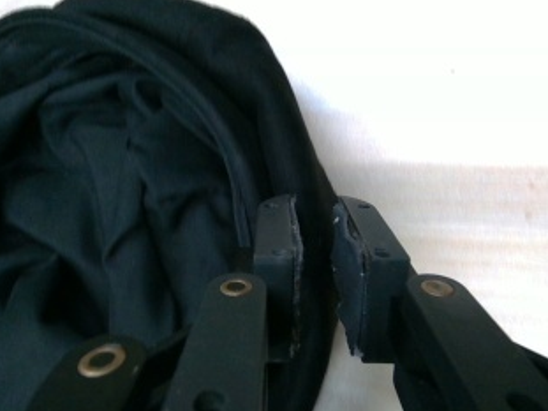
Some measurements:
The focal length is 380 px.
Tell me if the hat at column 81, row 194 is nearer to the camera than 0.1 m.
A) Yes
B) No
Answer: B
Say how much deeper point column 515, row 89 sits than point column 434, row 323.
A) 0.029 m
B) 0.064 m
C) 0.043 m
D) 0.094 m
Answer: D
Is point column 459, row 32 farther from the camera than point column 432, row 353, or is it the other way around?
A) point column 432, row 353
B) point column 459, row 32
Answer: B
Hey, which is nearer the camera, point column 372, row 313 or point column 362, row 25?
A) point column 372, row 313
B) point column 362, row 25
Answer: A
Distance, the hat at column 81, row 194 to point column 362, row 25?
A) 0.171 m
B) 0.258 m
C) 0.589 m
D) 0.390 m
Answer: A
Let me know whether point column 533, row 189 is farther from the camera than 0.09 m.
A) Yes
B) No
Answer: A
Estimate the true distance between point column 459, row 32 and point column 434, row 323.
A) 0.287 m
B) 0.151 m
Answer: B
